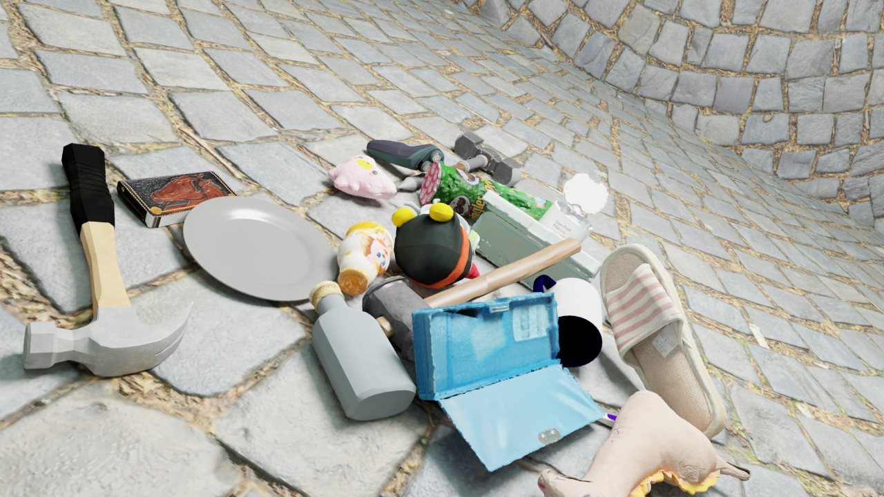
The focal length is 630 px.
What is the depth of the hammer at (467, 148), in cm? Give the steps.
Edges: (398, 183), (521, 177)
True span across the line of sight ≈ 22.1 cm
Apparent span = √((521 − 398)² + (183 − 177)²) = 123 px
Depth = focal length × true span ÷ apparent span = 630 × 22.1 ÷ 123 = 113.2 cm
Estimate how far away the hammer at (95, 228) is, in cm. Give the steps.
Edges: (98, 147), (98, 375)
True span across the line of sight ≈ 22.4 cm
Apparent span = 375 − 147 = 228 px
Depth = focal length × true span ÷ apparent span = 630 × 22.4 ÷ 228 = 61.9 cm
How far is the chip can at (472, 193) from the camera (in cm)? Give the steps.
Edges: (423, 178), (538, 219)
True span across the line of sight ≈ 20.1 cm
Apparent span = √((538 − 423)² + (219 − 178)²) = 122 px
Depth = focal length × true span ÷ apparent span = 630 × 20.1 ÷ 122 = 103.8 cm
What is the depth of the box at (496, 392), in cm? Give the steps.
Edges: (425, 308), (494, 471)
True span across the line of sight ≈ 19.0 cm
Apparent span = √((494 − 425)² + (471 − 308)²) = 177 px
Depth = focal length × true span ÷ apparent span = 630 × 19.0 ÷ 177 = 67.6 cm
